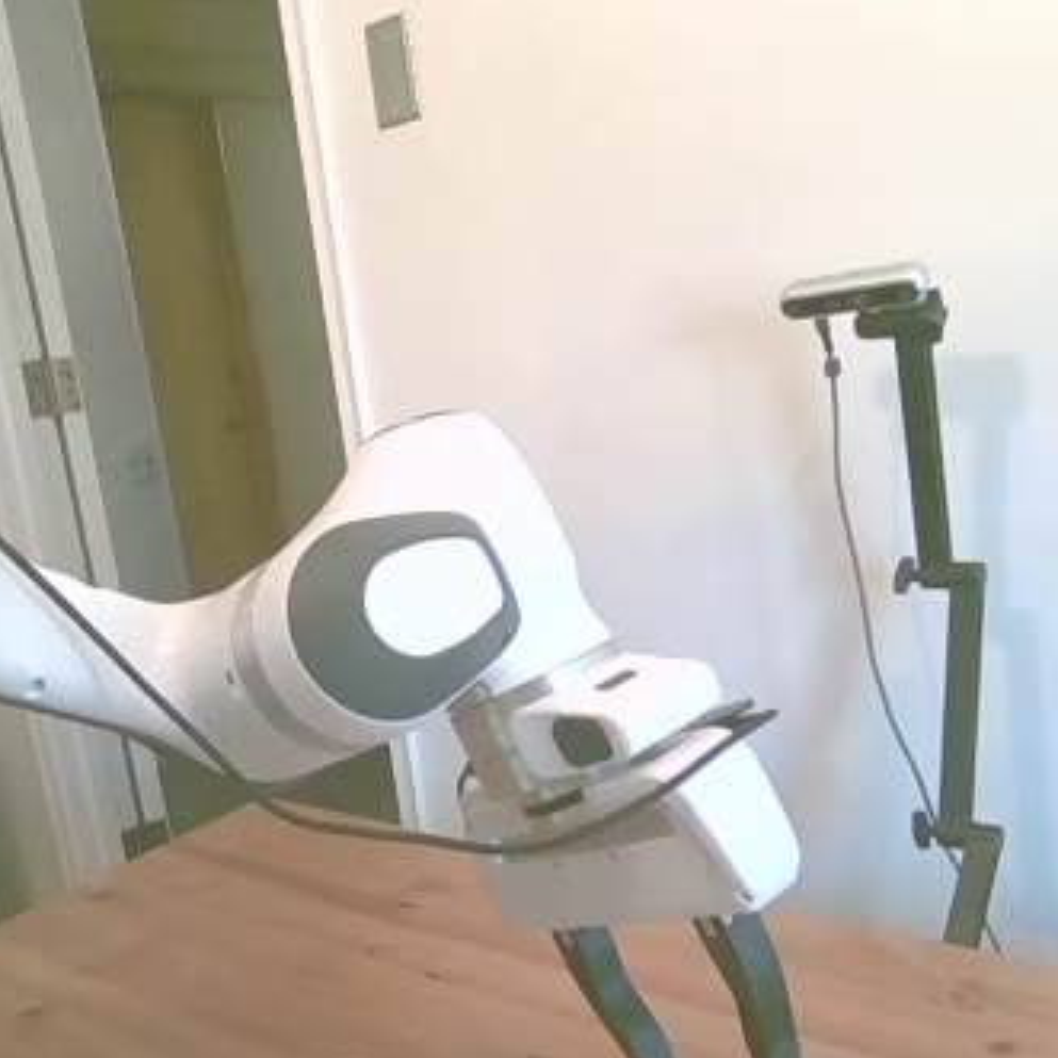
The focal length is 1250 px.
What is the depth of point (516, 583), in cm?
56.2
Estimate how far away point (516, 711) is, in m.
0.564
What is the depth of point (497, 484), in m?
0.570
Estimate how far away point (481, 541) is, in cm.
53.8
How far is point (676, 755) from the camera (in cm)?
52.4
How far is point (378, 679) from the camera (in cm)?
49.8
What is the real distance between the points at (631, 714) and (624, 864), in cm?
8.7
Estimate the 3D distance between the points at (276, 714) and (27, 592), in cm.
12.1
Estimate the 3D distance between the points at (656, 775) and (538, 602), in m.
0.099
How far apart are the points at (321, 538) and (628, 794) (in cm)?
17.4
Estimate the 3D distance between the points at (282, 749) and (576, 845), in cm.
15.0
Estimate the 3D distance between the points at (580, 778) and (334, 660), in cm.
13.2
